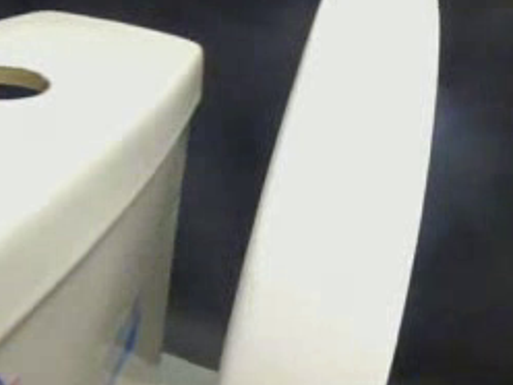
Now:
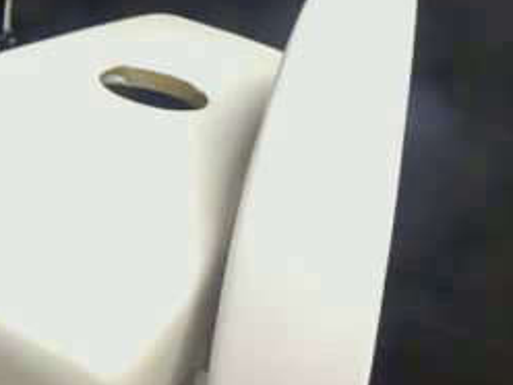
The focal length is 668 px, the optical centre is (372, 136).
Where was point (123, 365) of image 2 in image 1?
out of view
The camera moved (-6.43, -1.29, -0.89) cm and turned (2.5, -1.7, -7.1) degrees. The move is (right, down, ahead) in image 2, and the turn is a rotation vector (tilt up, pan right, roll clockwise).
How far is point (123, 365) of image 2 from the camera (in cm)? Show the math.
Match in image 1: out of view, so can't triangulate
Depth by eye ~ 12.7 cm
